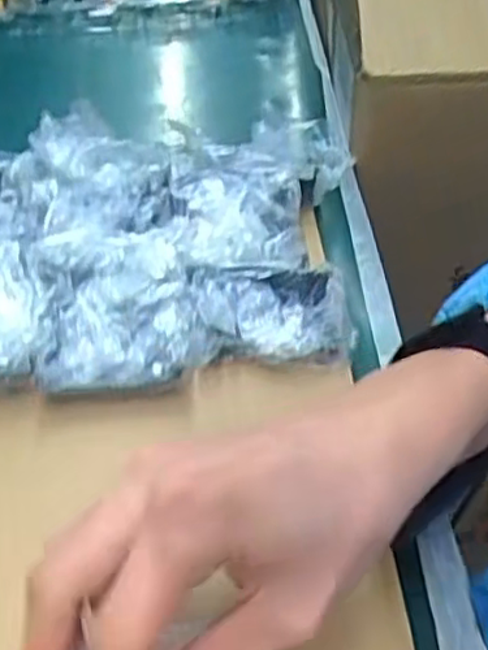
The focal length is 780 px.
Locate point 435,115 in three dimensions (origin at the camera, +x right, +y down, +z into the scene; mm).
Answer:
(120, -130, 511)

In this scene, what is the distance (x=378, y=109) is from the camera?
507 mm

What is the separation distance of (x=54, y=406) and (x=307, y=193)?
211 millimetres

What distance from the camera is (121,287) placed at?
16.23 inches

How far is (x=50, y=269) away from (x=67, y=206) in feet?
0.16

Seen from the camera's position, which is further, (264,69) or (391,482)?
(264,69)

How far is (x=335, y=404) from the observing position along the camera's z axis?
27.4cm

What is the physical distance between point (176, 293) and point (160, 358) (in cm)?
3.9

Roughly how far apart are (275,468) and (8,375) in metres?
0.18

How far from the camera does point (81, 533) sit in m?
0.24

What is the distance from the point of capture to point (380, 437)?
259 mm

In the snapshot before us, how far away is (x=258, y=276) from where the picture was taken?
422 mm

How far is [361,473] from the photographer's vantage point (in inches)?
9.77

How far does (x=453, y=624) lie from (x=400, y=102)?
320mm

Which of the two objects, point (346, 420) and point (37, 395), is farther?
point (37, 395)

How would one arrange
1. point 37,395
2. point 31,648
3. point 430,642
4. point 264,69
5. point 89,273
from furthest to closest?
point 264,69 → point 89,273 → point 37,395 → point 430,642 → point 31,648

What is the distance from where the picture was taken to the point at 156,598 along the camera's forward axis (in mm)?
219

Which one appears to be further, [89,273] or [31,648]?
[89,273]

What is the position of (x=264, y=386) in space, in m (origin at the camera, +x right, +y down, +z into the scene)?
(0.011, 0.032, 0.405)

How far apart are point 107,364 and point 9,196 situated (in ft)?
0.48

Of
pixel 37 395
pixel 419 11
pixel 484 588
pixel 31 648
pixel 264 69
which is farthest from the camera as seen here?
pixel 264 69

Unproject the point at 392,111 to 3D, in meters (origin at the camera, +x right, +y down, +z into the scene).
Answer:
(0.092, -0.131, 0.507)

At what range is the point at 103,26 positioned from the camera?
709mm
